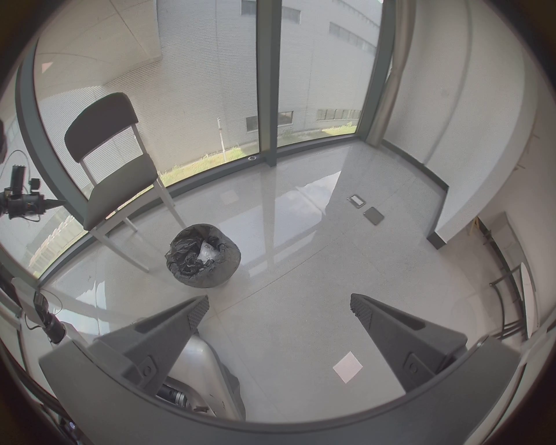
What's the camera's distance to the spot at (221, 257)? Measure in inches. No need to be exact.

The range from the camera to the spot at (221, 257) is 19 in.

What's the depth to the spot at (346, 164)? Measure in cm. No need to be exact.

Seen from the camera, the spot at (346, 164) lies at a depth of 133 cm.

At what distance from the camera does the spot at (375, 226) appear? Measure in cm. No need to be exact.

The z-distance from the camera to the spot at (375, 226) is 89 cm.

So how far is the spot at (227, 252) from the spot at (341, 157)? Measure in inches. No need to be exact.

The estimated distance from the spot at (341, 157) to the spot at (227, 252) is 57 in.

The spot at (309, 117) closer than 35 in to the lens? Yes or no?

no

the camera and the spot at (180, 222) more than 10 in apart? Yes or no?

yes

